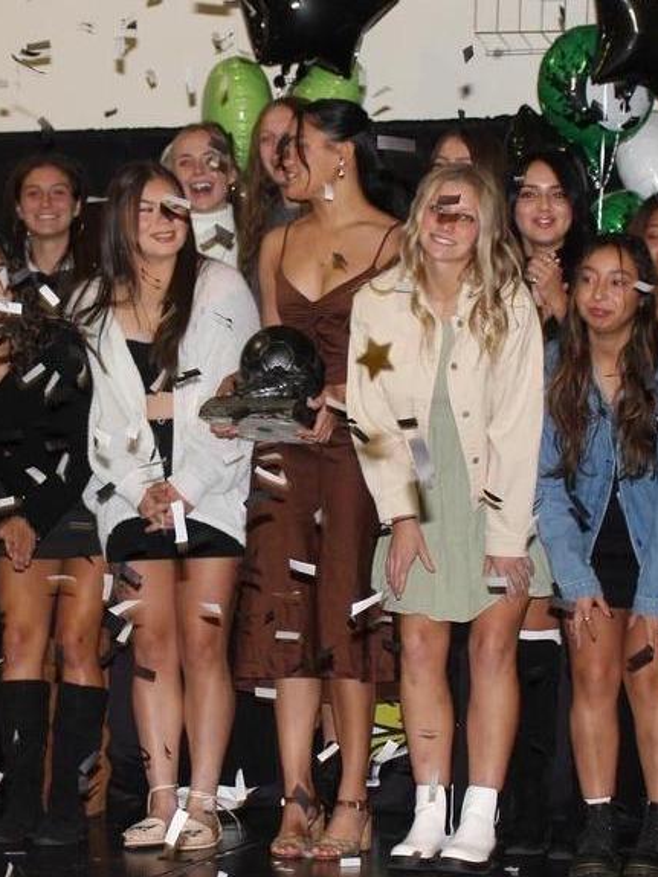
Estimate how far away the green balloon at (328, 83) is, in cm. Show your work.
Opposite edges: (293, 84), (365, 84)
Real size ≈ 19.7 cm
Size in the image = 365 - 293 = 72 px
Focal length ≈ 2170 px
Distance = focal length * real size / size in the image = 2170 * 19.7 / 72 = 593.7 cm
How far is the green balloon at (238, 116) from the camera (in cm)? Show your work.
Opposite edges: (232, 55), (242, 168)
Real size ≈ 31.5 cm
Size in the image = sqrt((242 - 232)^2 + (168 - 55)^2) = 113 px
Distance = focal length * real size / size in the image = 2170 * 31.5 / 113 = 604.9 cm
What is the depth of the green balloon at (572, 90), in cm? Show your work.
Opposite edges: (567, 30), (593, 155)
Real size ≈ 33.6 cm
Size in the image = sqrt((593 - 567)^2 + (155 - 30)^2) = 128 px
Distance = focal length * real size / size in the image = 2170 * 33.6 / 128 = 569.6 cm
